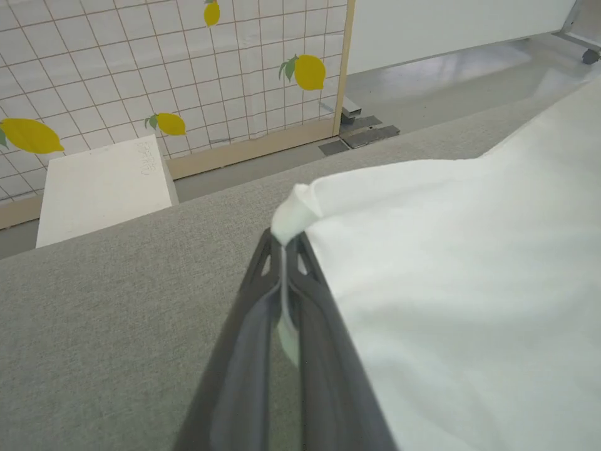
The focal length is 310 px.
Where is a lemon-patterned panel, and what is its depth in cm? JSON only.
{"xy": [92, 75], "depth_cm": 55.1}
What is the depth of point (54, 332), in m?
0.17
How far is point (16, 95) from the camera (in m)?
0.53
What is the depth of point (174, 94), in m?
0.63
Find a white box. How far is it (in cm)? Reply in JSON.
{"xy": [101, 187], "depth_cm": 57.1}
